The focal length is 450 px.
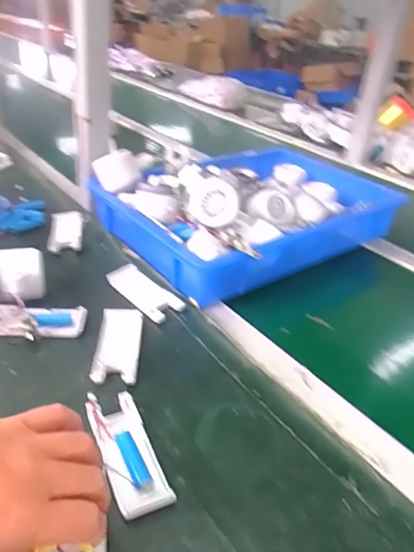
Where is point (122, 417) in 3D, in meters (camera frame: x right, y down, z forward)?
(-0.074, 0.123, 0.392)

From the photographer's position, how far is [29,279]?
48.6 centimetres

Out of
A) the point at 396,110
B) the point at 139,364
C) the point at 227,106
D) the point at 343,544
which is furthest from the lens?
the point at 227,106

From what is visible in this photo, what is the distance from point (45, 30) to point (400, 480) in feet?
9.282

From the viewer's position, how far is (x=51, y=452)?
10.51 inches

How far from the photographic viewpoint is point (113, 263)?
1.921ft

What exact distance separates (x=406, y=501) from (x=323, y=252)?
342 mm

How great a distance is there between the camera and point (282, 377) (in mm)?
462

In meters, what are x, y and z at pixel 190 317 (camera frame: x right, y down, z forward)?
(-0.019, 0.048, 0.515)

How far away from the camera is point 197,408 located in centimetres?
41.7

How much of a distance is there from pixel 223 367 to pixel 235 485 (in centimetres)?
12.5

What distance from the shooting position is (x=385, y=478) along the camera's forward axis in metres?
0.377

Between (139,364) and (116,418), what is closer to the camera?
(116,418)

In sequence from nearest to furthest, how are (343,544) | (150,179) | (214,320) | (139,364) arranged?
(343,544)
(139,364)
(214,320)
(150,179)

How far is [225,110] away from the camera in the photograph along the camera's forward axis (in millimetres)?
1453

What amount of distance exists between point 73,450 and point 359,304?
0.547 meters

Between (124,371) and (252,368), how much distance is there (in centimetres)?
13.0

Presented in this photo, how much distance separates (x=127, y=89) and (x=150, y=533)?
5.106 feet

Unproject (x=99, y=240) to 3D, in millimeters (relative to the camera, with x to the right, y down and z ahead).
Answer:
(-153, -50, 629)

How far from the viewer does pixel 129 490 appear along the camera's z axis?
334 millimetres

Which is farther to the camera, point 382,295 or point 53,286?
point 382,295

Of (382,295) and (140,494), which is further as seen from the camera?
(382,295)

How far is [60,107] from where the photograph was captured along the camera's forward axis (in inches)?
62.95
